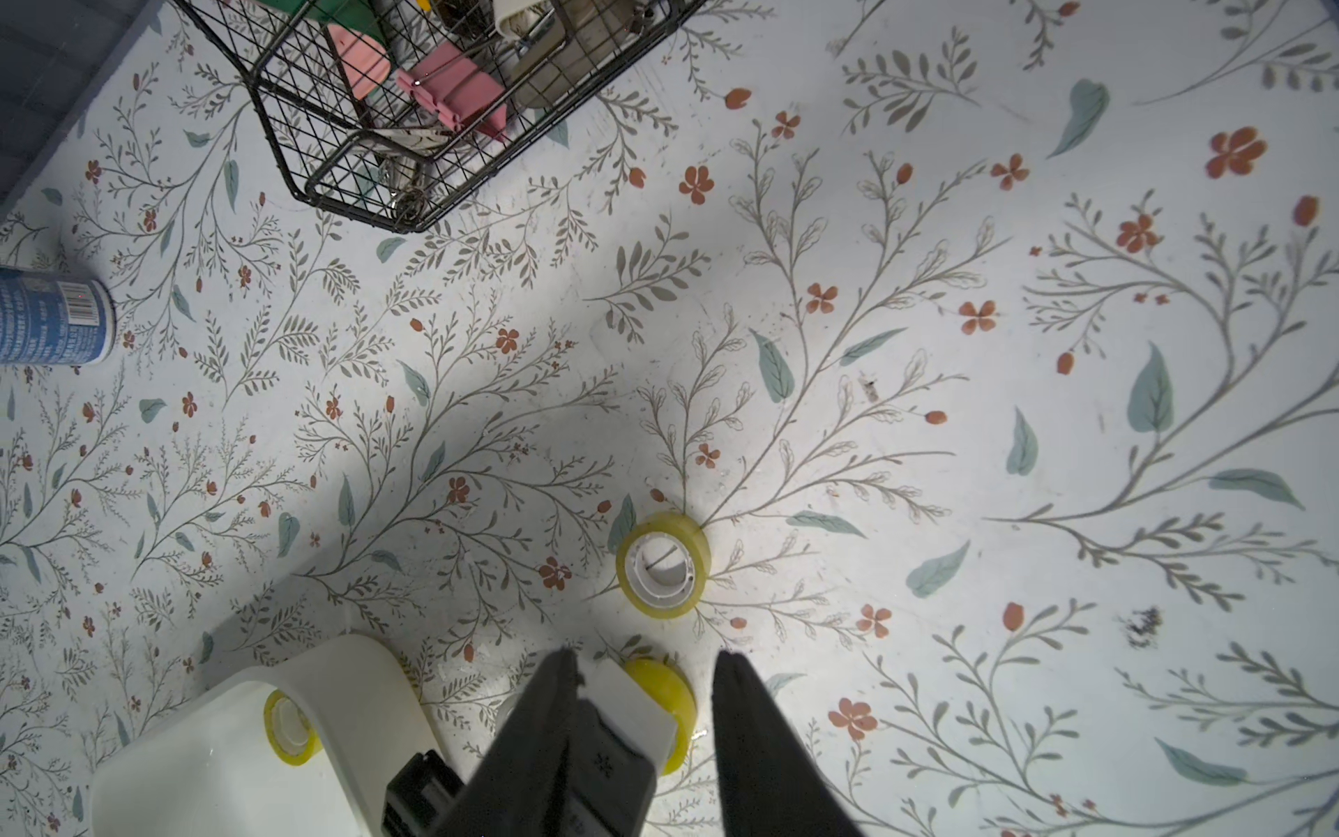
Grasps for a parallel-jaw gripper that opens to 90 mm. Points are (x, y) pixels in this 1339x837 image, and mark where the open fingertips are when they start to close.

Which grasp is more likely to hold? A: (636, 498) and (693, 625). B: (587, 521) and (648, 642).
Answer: A

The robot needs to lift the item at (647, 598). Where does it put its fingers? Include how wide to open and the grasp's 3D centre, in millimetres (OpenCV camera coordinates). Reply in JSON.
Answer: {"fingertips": [[618, 515], [720, 605]], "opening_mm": 67, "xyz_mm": [9, 72, 242]}

